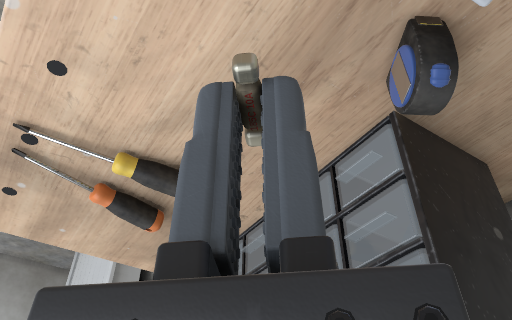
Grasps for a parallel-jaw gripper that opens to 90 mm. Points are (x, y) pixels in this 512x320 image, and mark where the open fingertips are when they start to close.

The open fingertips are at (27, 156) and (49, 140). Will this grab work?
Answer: No

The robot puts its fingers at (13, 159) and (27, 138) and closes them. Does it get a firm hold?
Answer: No

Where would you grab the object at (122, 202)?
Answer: [[84, 192], [101, 177]]

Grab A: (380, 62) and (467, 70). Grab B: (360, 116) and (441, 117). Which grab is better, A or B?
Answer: A

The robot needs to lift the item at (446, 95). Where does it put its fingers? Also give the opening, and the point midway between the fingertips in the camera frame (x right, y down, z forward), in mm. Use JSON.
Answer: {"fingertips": [[376, 70], [462, 81]], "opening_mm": 78, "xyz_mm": [141, -72, 375]}

